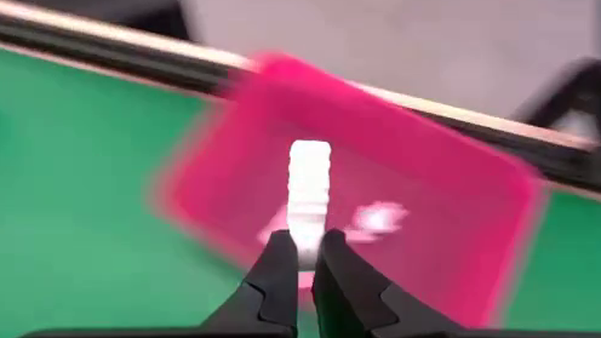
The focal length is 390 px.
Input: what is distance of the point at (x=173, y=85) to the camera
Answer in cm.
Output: 35.0 cm
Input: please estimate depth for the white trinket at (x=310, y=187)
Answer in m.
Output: 0.109 m
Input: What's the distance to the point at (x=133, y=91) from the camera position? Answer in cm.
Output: 35.3 cm
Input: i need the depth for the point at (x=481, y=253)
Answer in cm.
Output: 25.6 cm
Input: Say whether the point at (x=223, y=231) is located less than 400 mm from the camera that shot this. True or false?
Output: true
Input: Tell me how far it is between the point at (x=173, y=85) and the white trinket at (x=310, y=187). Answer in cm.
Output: 28.0 cm
